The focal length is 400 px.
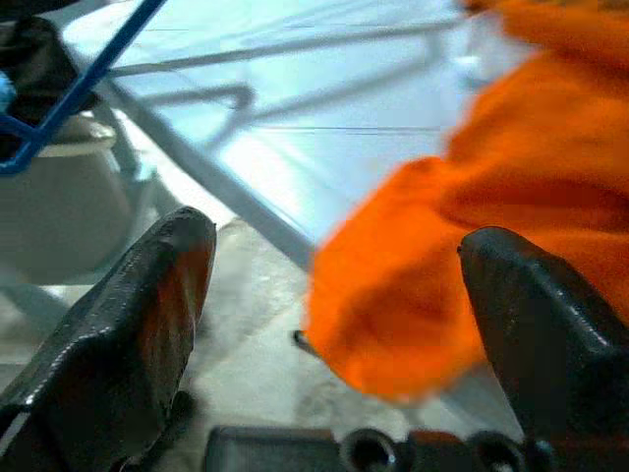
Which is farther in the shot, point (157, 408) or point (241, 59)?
point (241, 59)

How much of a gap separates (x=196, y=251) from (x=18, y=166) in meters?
0.271

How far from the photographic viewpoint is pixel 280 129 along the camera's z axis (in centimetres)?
26.3

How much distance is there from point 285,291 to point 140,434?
2.888 feet

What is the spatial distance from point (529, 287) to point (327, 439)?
0.047 meters

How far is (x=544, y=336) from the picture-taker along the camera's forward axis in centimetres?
6.9

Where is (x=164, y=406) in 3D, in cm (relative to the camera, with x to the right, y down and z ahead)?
(-2.8, 3.2, 7.2)

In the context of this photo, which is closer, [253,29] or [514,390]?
[514,390]

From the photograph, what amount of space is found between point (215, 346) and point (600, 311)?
90.3 cm

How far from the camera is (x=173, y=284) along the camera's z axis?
0.072 metres

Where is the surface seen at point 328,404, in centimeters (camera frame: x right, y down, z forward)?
(2.9, 35.9, 81.8)

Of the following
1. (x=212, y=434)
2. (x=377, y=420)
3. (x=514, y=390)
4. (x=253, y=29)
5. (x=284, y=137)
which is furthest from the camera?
(x=377, y=420)

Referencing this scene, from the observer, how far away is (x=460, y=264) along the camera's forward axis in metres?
0.109

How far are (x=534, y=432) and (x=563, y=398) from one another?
1.1 cm

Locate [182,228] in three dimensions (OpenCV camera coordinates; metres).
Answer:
(-0.028, 0.000, 0.083)

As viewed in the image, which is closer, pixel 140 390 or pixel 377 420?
pixel 140 390

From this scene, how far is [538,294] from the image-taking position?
2.81 inches

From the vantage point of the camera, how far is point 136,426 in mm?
66

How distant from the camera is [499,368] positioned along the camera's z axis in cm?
8.3

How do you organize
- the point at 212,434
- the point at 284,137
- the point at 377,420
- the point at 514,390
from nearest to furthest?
the point at 212,434 < the point at 514,390 < the point at 284,137 < the point at 377,420

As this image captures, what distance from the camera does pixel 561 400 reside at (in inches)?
2.56

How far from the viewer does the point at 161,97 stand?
309 millimetres

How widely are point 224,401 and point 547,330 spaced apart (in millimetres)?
873
